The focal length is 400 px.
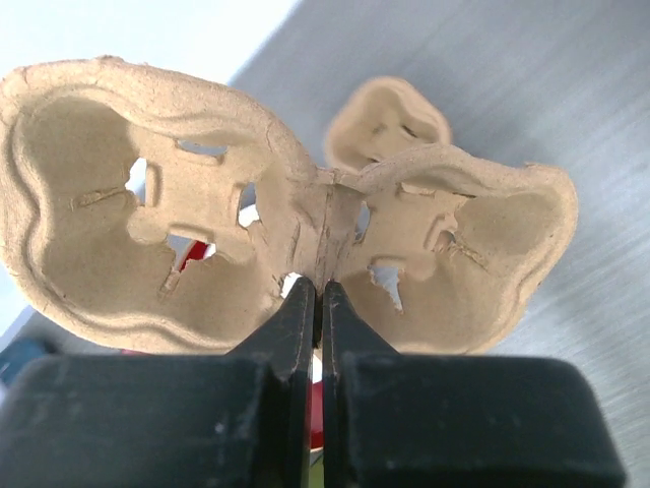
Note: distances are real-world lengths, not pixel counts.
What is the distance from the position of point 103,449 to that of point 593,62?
0.44 m

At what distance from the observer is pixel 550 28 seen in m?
0.36

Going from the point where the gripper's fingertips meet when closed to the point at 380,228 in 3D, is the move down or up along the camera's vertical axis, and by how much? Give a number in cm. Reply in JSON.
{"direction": "up", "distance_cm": 2.4}

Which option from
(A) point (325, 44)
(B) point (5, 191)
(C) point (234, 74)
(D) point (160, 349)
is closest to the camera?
(B) point (5, 191)

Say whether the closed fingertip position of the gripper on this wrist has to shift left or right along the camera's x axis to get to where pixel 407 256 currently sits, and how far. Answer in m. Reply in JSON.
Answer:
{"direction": "right", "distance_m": 0.037}

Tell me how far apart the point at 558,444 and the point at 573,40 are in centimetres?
42.7

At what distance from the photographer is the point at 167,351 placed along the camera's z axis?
0.15 metres

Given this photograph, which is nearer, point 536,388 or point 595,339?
point 536,388

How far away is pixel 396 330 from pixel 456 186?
64 millimetres

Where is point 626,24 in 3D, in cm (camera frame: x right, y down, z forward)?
(25.5, -18.6, 33.6)

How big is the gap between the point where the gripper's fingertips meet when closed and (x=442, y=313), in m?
0.06

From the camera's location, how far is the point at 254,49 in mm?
477

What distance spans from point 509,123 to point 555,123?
3.9 centimetres

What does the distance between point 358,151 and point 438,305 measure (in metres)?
0.25

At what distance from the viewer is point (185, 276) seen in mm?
167

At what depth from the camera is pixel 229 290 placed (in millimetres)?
165

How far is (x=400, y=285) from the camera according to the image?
0.17 metres

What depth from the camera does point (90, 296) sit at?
5.82 inches

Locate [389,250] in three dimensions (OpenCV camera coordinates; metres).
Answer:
(0.026, 0.003, 0.165)

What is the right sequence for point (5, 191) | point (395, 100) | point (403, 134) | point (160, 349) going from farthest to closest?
point (403, 134)
point (395, 100)
point (160, 349)
point (5, 191)

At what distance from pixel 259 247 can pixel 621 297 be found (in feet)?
1.18

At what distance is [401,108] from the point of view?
353 millimetres

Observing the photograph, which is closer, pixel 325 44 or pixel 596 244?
pixel 596 244

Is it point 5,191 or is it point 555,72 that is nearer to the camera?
point 5,191

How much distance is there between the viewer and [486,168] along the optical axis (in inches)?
5.03

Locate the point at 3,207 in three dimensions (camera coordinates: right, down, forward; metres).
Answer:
(-0.101, -0.011, 0.123)

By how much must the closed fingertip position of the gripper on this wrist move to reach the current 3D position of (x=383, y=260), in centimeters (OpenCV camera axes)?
(2.7, -1.1, 1.7)
